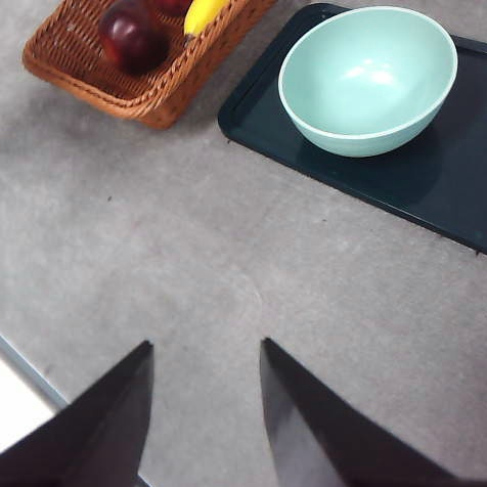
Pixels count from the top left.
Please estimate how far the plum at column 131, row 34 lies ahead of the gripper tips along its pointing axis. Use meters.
~0.375 m

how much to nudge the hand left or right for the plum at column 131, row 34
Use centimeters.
left 6.9 cm

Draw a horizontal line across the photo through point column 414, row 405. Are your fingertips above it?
yes

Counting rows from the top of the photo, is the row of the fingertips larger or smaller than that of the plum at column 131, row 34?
larger

